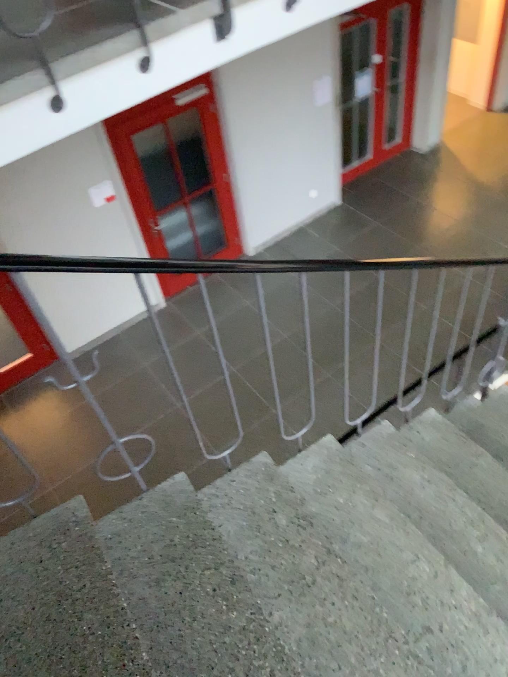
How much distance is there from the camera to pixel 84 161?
4.87 metres

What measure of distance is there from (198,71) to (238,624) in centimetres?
163

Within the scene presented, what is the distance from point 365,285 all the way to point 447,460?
1028 millimetres

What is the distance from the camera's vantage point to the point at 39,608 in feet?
4.48

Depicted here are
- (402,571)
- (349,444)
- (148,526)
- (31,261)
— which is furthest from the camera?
(349,444)

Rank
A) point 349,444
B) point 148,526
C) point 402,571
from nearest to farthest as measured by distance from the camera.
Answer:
point 148,526 < point 402,571 < point 349,444

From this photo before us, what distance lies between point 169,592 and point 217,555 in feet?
0.53

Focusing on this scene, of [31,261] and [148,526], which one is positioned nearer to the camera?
[31,261]

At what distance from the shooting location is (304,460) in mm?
2064

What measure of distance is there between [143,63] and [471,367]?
6.37 feet

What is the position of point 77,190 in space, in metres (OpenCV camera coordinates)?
(-1.56, -1.25, 4.97)

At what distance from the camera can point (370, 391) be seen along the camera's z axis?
2072mm

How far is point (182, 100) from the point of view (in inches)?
72.9

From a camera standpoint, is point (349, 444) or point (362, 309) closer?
point (362, 309)

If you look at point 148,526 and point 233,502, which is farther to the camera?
point 233,502

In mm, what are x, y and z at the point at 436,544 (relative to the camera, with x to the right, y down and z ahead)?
(650, 755, 1980)

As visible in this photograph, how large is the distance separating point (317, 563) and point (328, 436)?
1.71ft

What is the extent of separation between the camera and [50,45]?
1539 millimetres

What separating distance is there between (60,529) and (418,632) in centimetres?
106

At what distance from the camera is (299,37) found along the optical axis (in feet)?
6.23

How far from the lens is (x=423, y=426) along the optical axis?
249cm

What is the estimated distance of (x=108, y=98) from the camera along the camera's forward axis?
165 cm

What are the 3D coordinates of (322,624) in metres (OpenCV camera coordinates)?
(0.20, 0.82, 1.56)
